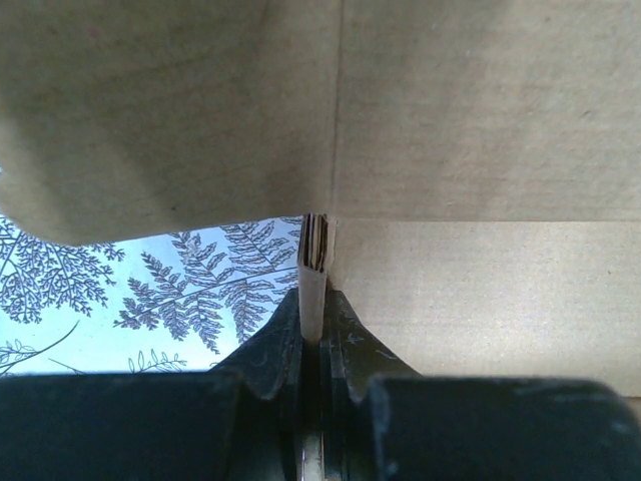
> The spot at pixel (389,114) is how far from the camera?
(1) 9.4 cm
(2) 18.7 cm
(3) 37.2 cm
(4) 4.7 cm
(1) 9.4 cm
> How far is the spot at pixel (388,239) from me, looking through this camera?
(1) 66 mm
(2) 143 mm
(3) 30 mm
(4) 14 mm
(2) 143 mm
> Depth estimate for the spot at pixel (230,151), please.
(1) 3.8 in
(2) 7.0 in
(1) 3.8 in
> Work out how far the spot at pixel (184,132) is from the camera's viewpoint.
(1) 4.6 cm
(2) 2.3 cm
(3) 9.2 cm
(3) 9.2 cm
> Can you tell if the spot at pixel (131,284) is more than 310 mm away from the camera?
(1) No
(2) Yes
(1) No
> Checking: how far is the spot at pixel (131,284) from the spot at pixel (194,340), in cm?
3.2 cm
